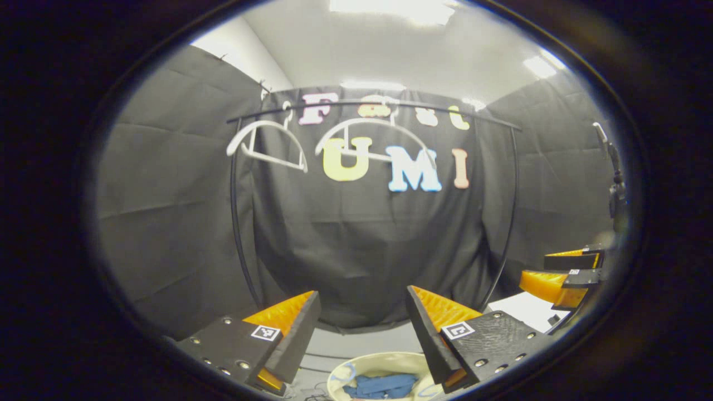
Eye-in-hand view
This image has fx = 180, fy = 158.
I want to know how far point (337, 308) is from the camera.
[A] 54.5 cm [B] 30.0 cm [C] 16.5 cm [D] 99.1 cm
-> [D] 99.1 cm
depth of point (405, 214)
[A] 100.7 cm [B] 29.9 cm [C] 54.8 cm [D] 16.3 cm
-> [A] 100.7 cm
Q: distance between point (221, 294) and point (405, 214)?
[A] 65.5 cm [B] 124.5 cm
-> [B] 124.5 cm
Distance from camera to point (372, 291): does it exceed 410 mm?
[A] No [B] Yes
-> [B] Yes
